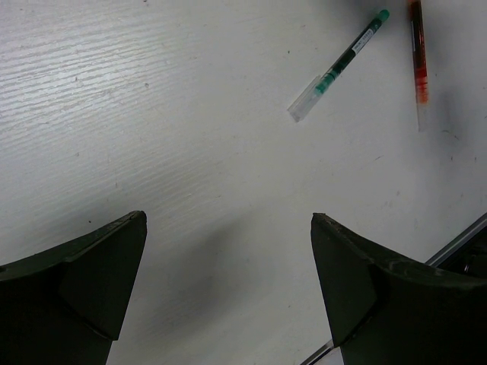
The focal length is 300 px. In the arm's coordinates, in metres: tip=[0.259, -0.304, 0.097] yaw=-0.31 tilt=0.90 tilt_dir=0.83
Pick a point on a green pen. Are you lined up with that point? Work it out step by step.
Green pen: at (338, 67)
Where the gripper would land if it went straight down: (180, 198)
Offset right in the picture ≈ 0.140 m
Offset up in the picture ≈ 0.110 m
Picture right, in the arm's axes = (cos(yaw), sin(yaw)) = (cos(-0.31), sin(-0.31)) = (0.952, -0.305)
Picture up, in the arm's axes = (-sin(yaw), cos(yaw)) = (0.305, 0.952)
Move = offset right × picture right + offset up × picture up = 0.140 × (0.952, -0.305) + 0.110 × (0.305, 0.952) = (0.167, 0.062) m
Goal = tip + move = (0.259, -0.304) + (0.167, 0.062) = (0.426, -0.242) m
Length of the move = √(0.167² + 0.062²) = 0.178 m
Lined up (within 0.02 m)? 0.178 ≥ 0.02, so no
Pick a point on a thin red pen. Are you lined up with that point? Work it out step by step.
Thin red pen: at (418, 57)
Where the gripper would land if it went straight down: (180, 198)
Offset right in the picture ≈ 0.250 m
Offset up in the picture ≈ 0.134 m
Picture right, in the arm's axes = (cos(yaw), sin(yaw)) = (cos(-0.31), sin(-0.31)) = (0.952, -0.305)
Picture up, in the arm's axes = (-sin(yaw), cos(yaw)) = (0.305, 0.952)
Move = offset right × picture right + offset up × picture up = 0.250 × (0.952, -0.305) + 0.134 × (0.305, 0.952) = (0.279, 0.051) m
Goal = tip + move = (0.259, -0.304) + (0.279, 0.051) = (0.538, -0.253) m
Length of the move = √(0.279² + 0.051²) = 0.284 m
Lined up (within 0.02 m)? 0.284 ≥ 0.02, so no
